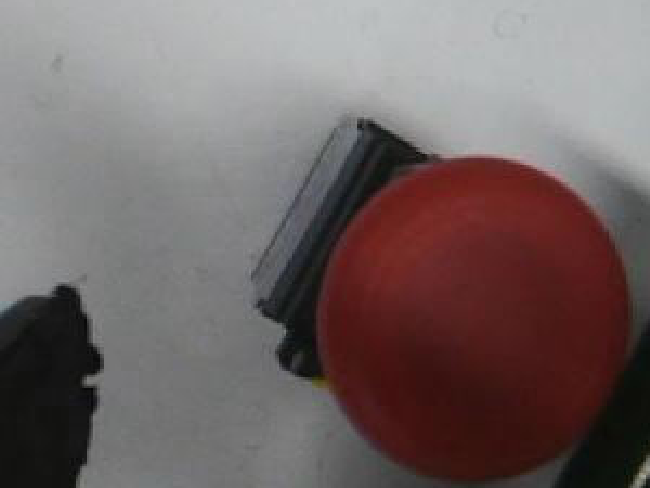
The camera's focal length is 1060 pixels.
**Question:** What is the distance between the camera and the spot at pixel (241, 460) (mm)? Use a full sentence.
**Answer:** The distance between the lens and the spot at pixel (241, 460) is 202 millimetres.

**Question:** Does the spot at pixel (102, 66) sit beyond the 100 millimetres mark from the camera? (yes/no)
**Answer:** yes

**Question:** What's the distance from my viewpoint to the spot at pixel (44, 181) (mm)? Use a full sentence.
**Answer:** The depth of the spot at pixel (44, 181) is 190 millimetres.

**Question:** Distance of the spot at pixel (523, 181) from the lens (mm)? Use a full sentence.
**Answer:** The camera is separated from the spot at pixel (523, 181) by 127 millimetres.

